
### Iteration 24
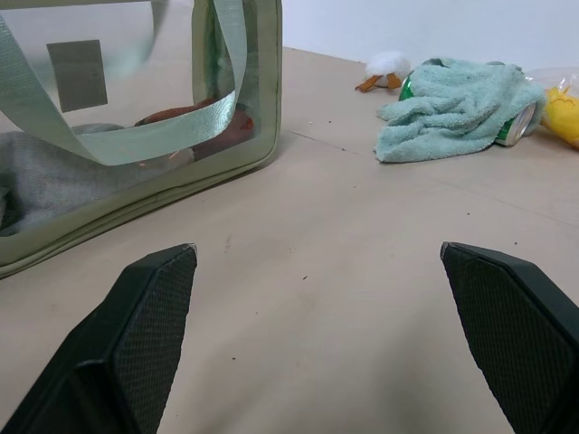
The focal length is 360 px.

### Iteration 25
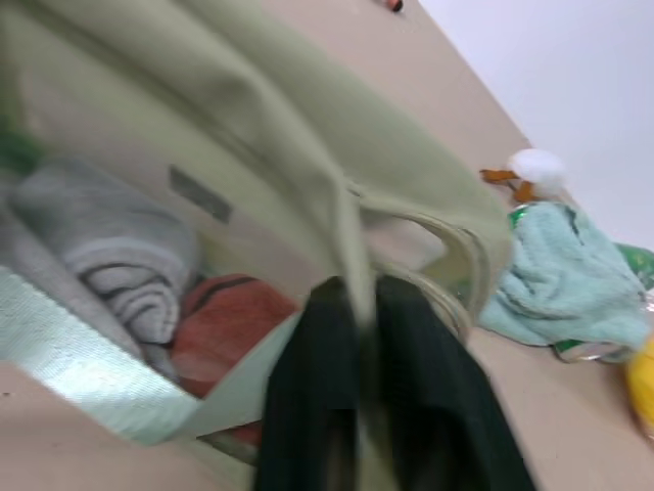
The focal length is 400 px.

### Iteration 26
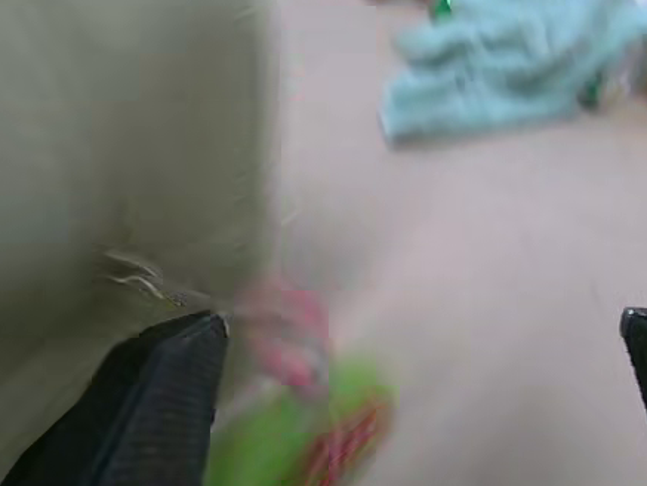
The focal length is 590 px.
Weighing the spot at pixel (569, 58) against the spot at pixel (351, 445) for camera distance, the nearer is the spot at pixel (351, 445).
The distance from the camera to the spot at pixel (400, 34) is 42 centimetres.
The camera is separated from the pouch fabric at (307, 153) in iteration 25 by 10 centimetres.
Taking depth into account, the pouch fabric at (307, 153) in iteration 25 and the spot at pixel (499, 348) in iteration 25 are 28 centimetres apart.
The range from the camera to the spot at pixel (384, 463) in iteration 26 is 17 centimetres.
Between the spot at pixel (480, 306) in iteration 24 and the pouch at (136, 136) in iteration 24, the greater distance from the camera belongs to the pouch at (136, 136) in iteration 24.
